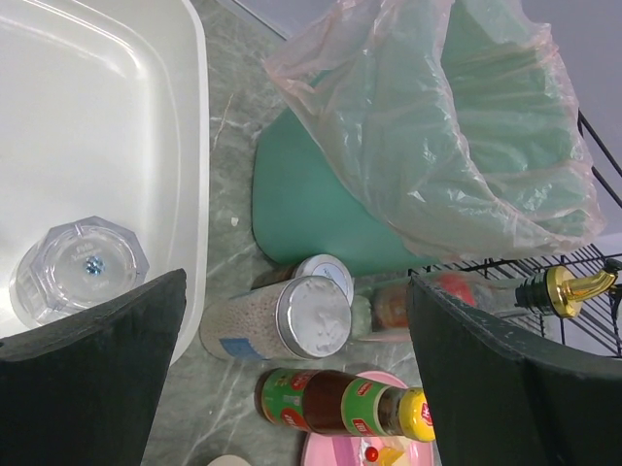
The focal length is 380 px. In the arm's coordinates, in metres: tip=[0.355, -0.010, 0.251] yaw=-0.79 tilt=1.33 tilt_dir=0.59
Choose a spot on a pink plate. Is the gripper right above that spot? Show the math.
Pink plate: at (321, 447)
Where the gripper would land: (136, 334)
Offset right in the image ≈ 0.199 m
Offset up in the image ≈ -0.099 m
Image right, in the arm's axes = (cos(yaw), sin(yaw)) = (cos(-0.79), sin(-0.79)) = (0.704, -0.710)
Image up, in the arm's axes = (-sin(yaw), cos(yaw)) = (0.710, 0.704)
Move = offset right × image right + offset up × image up = 0.199 × (0.704, -0.710) + (-0.099) × (0.710, 0.704) = (0.070, -0.211) m
Target = tip + move = (0.355, -0.010) + (0.070, -0.211) = (0.425, -0.221) m
Length of the move = √(0.070² + (-0.211)²) = 0.222 m
Lined up (within 0.02 m)? 0.222 ≥ 0.02, so no
